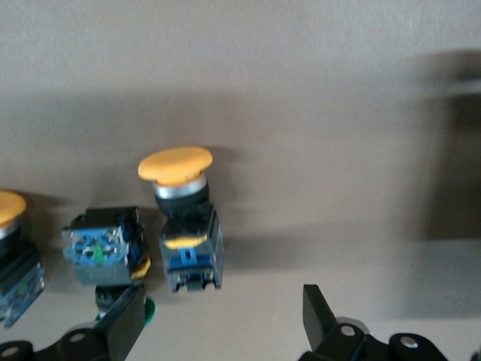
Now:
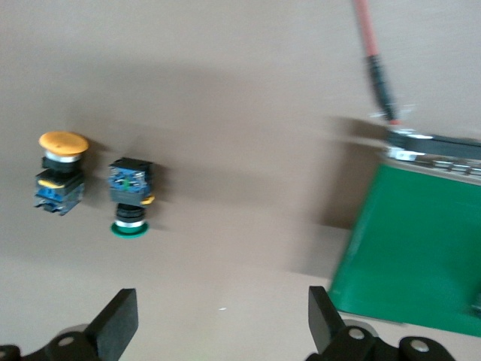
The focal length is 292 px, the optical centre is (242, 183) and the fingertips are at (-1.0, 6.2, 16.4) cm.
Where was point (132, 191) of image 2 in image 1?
[110, 264]
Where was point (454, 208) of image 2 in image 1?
out of view
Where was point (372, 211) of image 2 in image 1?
out of view
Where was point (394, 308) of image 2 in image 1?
out of view
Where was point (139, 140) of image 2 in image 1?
[107, 176]
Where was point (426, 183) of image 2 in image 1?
out of view
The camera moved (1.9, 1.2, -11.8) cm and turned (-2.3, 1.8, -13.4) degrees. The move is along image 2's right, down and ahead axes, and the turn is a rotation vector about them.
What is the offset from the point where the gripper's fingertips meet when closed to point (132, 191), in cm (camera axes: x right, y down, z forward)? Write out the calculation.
Same point in image 1: (110, 264)
Lens distortion: small
With the camera's turn undone = (110, 264) rotated by (2.3, -1.8, 13.4) degrees = (86, 219)
Disparity in x = 86 − 132 = -46 px
Pixels from centre = 86 − 242 = -156 px
Depth = (focal length × move right − pixels from centre × move ahead) / disparity = (292 × 1.9 − (-156) × (-11.8)) / (-46) = (554.8 − 1840.8) / (-46) = -1286 / (-46) = 28.0 cm
Right of the camera = (x − centre x) × depth / focal length = (132 − 242) × 28.0 / 292 = -10.5 cm
Down from the camera = (y − centre y) × depth / focal length = (191 − 183) × 28.0 / 292 = 0.8 cm
From the fingertips = (right, down, depth) − fingertips = (-10.5, 0.8, 28.0) − (-1.0, 6.2, 16.4) = (-9.5, -5.4, 11.6) cm
If I closed now, would that point be between the fingertips? no
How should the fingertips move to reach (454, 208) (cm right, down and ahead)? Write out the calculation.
Same point in image 1: out of view, so can't triangulate
Depth by eye ≈ 22.7 cm
Right of the camera = (x − centre x) × depth / focal length = (454 − 242) × 22.7 / 292 = 16.5 cm
Down from the camera = (y − centre y) × depth / focal length = (208 − 183) × 22.7 / 292 = 1.9 cm
From the fingertips = (right, down, depth) − fingertips = (16.5, 1.9, 22.7) − (-1.0, 6.2, 16.4) = (17.5, -4.3, 6.3) cm
If I closed now, would that point be between the fingertips? no
